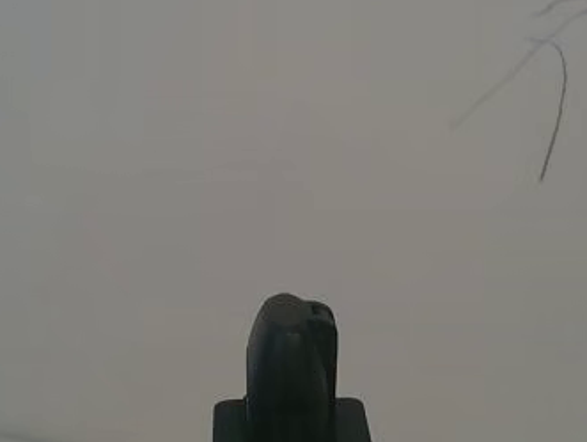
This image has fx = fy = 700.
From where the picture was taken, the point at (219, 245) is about 59.0 cm away.
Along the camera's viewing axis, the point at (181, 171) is 58.5 cm out.
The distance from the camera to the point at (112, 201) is 60.1 cm.
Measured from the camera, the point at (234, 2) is 55.3 cm away.
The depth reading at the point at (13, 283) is 63.5 cm.
